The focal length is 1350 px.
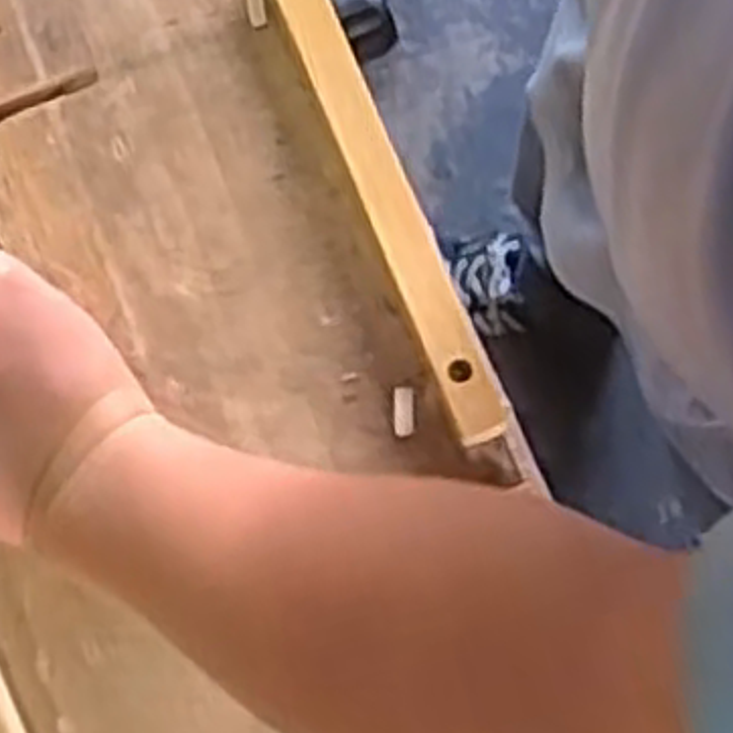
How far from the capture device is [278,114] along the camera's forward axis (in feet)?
1.777

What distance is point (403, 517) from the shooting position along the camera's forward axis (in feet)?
1.168

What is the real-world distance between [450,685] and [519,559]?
3.5 centimetres

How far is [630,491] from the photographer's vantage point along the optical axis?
1335mm

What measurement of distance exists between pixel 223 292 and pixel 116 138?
0.079 meters

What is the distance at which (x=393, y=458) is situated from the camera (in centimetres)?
51.6

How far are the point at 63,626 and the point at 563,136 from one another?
324 millimetres

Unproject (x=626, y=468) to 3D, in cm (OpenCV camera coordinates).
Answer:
(25.3, 9.7, 133.8)

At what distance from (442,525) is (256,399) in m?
0.186

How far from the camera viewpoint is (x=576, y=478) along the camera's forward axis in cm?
133.7

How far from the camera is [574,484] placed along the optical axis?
4.388ft

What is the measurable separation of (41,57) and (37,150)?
0.041 metres

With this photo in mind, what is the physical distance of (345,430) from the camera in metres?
0.518

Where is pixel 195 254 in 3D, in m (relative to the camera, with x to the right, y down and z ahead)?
(-0.068, -0.045, 0.536)

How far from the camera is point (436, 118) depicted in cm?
146.3

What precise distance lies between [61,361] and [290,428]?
97mm

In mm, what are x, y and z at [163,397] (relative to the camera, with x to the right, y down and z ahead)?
(-77, 11, 520)

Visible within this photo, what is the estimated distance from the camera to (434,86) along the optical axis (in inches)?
57.94
